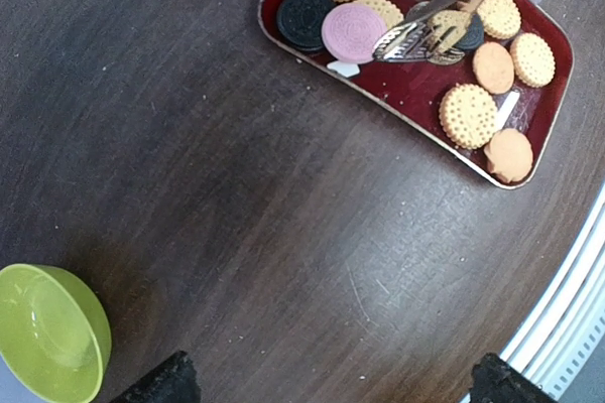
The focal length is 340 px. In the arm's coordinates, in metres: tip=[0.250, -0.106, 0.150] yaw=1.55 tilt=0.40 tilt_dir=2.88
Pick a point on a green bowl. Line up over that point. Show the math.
Green bowl: at (54, 327)
Spot straight below the gripper: (314, 269)
Offset right in the picture ≈ -0.218 m
Offset up in the picture ≈ -0.055 m
Picture right, in the arm's axes = (cos(yaw), sin(yaw)) = (cos(1.55), sin(1.55)) = (0.021, 1.000)
Picture up, in the arm's axes = (-sin(yaw), cos(yaw)) = (-1.000, 0.021)
Move = offset right · picture right + offset up · picture up = -0.218 · (0.021, 1.000) + (-0.055) · (-1.000, 0.021) = (0.050, -0.219) m
Target = tip + move = (0.250, -0.106) + (0.050, -0.219) = (0.300, -0.325) m
Distance to move = √(0.050² + (-0.219)²) = 0.225 m
Lined up before moving (within 0.02 m)? 0.225 ≥ 0.02, so no
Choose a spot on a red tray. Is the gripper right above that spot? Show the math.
Red tray: at (408, 90)
Spot straight below the gripper: (314, 269)
Offset right in the picture ≈ 0.067 m
Offset up in the picture ≈ 0.129 m
Picture right, in the arm's axes = (cos(yaw), sin(yaw)) = (cos(1.55), sin(1.55)) = (0.021, 1.000)
Picture up, in the arm's axes = (-sin(yaw), cos(yaw)) = (-1.000, 0.021)
Move = offset right · picture right + offset up · picture up = 0.067 · (0.021, 1.000) + 0.129 · (-1.000, 0.021) = (-0.128, 0.070) m
Target = tip + move = (0.250, -0.106) + (-0.128, 0.070) = (0.122, -0.036) m
Distance to move = √((-0.128)² + 0.070²) = 0.146 m
Lined up (within 0.02 m)? 0.146 ≥ 0.02, so no
